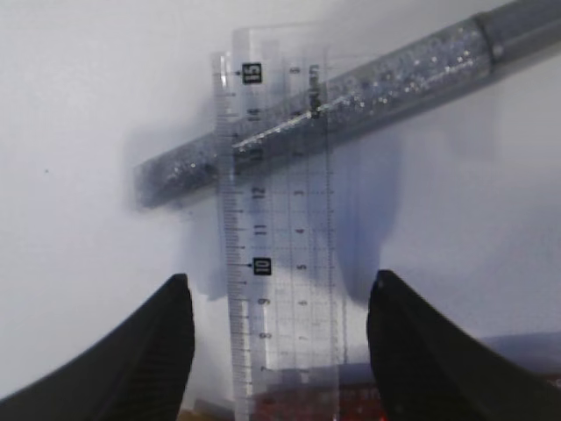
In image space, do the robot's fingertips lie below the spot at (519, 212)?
Yes.
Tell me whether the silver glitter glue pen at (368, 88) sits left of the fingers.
No.
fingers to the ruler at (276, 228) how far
About 19 millimeters straight-line.
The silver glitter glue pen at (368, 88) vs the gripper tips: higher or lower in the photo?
In the photo, the silver glitter glue pen at (368, 88) appears higher than the gripper tips.
